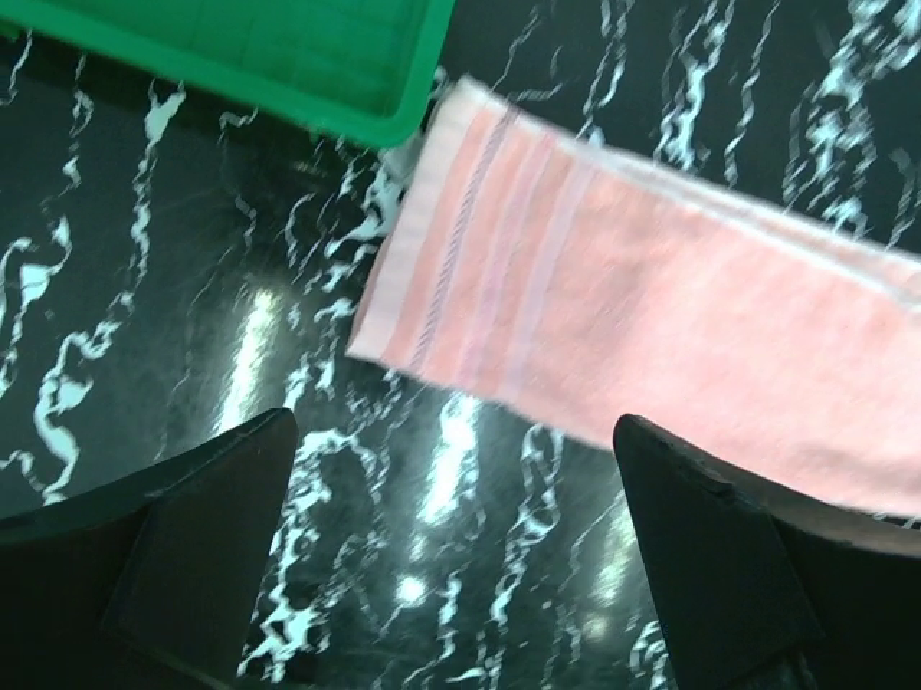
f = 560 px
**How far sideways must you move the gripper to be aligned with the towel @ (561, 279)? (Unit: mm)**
My estimate is 60mm to the right.

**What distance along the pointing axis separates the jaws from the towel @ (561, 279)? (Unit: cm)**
About 16.6cm.

